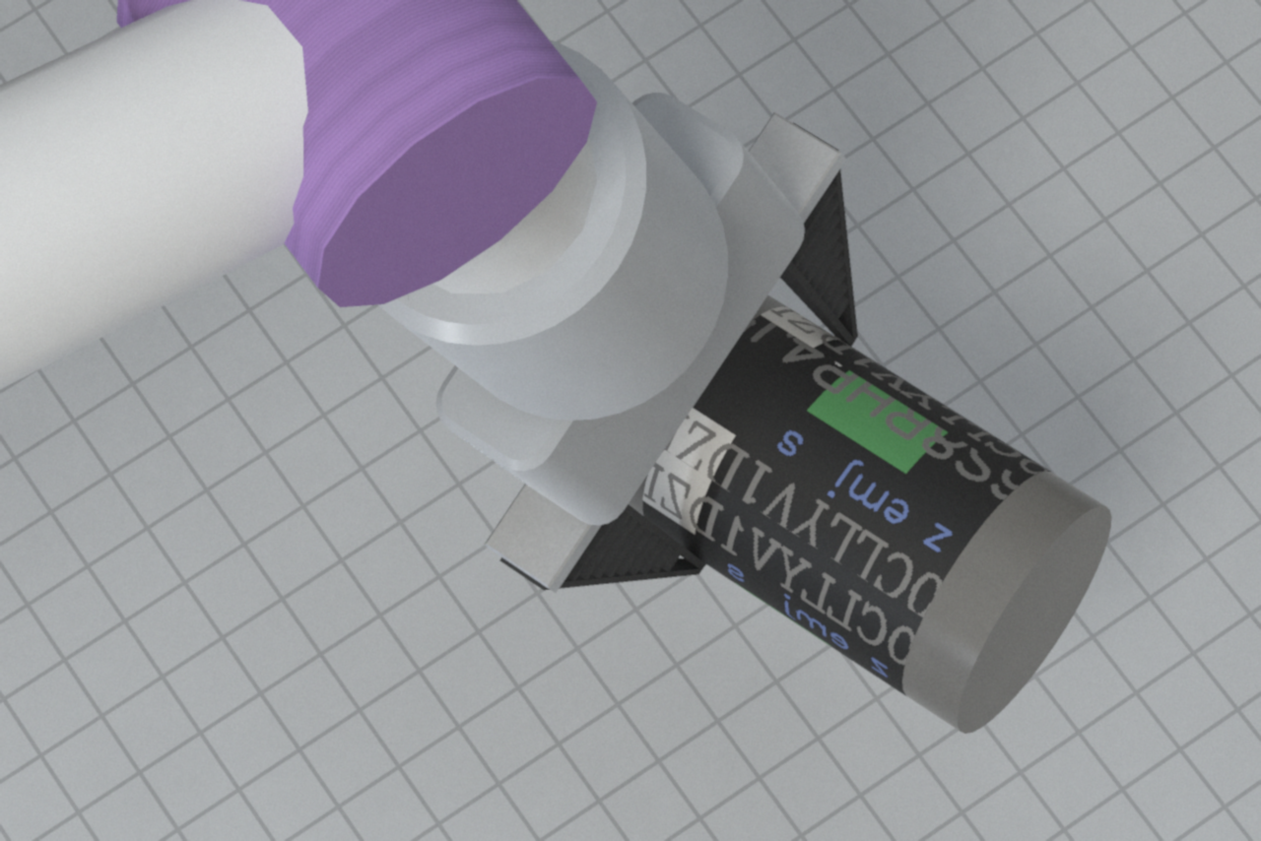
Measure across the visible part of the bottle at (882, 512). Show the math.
Real size ≈ 6.0 cm
Opposite edges: (805, 629), (950, 409)
Size in pixels = √((950 − 805)² + (629 − 409)²) = 263 px
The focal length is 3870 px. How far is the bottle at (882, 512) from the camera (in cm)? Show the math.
Depth = focal length × real size / size in pixels = 3870 × 6.0 / 263 = 88.3 cm
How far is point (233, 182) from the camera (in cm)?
59.0
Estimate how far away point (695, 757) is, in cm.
106.0
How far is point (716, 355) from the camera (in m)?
0.79
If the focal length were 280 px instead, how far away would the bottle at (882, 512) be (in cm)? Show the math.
Depth = focal length × real size / size in pixels = 280 × 6.0 / 263 = 6.4 cm
